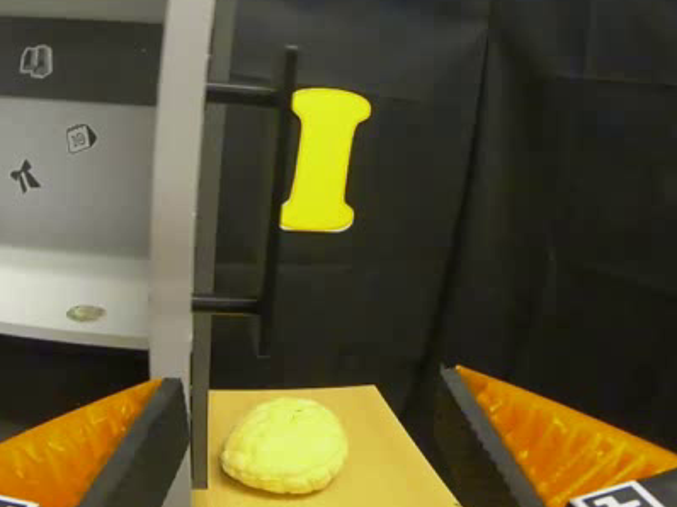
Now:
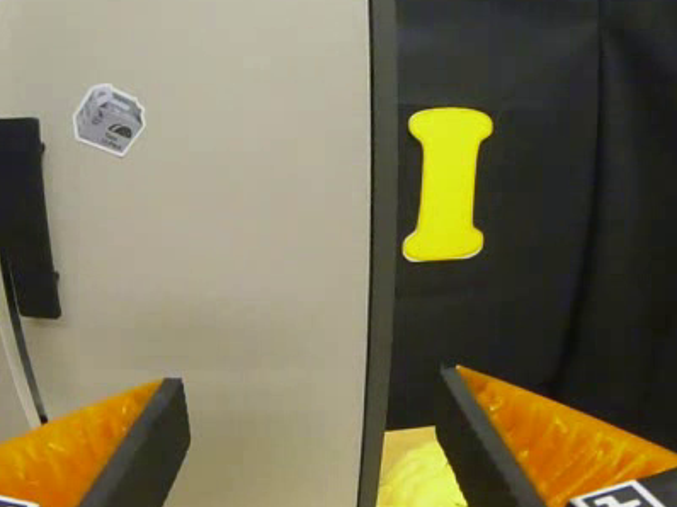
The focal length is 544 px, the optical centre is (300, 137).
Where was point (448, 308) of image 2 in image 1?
[317, 277]
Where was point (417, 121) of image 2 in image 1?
[299, 99]
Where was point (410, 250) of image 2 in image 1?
[283, 219]
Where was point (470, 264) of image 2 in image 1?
[339, 237]
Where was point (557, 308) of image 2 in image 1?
[425, 293]
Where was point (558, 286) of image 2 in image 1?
[428, 271]
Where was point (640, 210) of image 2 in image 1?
[510, 202]
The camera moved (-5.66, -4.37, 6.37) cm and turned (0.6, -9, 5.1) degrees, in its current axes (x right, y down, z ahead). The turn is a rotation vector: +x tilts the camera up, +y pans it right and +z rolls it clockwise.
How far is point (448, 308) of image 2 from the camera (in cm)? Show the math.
Same point in image 1: (317, 277)
Lens distortion: too large to triangulate
Depth by eye: about 98.2 cm
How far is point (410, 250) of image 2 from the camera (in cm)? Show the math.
Same point in image 1: (283, 219)
Lens distortion: too large to triangulate
Depth by eye: about 95.2 cm
